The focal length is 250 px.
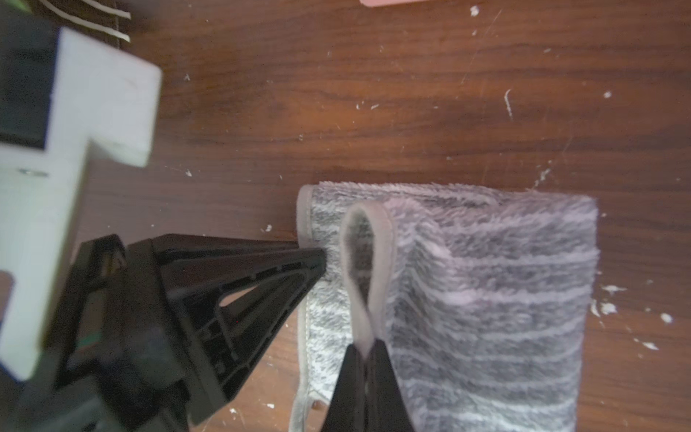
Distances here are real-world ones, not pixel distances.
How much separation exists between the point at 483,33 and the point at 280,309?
6.91 inches

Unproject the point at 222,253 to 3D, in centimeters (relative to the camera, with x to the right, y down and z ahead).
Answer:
(-6.0, 1.7, 12.2)

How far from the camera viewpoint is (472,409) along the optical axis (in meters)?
0.11

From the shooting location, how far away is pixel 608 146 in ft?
0.39

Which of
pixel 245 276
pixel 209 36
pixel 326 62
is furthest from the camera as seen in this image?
pixel 209 36

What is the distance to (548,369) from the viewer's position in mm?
103

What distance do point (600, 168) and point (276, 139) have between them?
0.18 metres

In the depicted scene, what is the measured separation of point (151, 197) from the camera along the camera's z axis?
0.21 metres

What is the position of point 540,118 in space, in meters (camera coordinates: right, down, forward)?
(0.101, -0.047, 0.125)

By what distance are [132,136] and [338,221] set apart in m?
0.09

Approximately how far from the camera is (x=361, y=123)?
0.15m

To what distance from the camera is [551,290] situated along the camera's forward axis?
0.331 feet

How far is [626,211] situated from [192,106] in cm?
27.9

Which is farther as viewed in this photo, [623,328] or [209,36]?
[209,36]

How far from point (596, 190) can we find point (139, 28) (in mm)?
336

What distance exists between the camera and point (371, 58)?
0.15m

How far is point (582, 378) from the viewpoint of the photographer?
4.91 inches

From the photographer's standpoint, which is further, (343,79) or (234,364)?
(343,79)

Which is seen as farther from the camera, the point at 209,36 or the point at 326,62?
the point at 209,36

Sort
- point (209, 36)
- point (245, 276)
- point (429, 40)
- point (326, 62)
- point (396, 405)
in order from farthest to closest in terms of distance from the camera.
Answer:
1. point (209, 36)
2. point (326, 62)
3. point (429, 40)
4. point (245, 276)
5. point (396, 405)

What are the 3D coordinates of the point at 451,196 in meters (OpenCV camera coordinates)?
(0.053, -0.009, 0.120)

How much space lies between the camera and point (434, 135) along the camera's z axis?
0.14m

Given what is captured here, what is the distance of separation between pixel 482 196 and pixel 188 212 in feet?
0.69
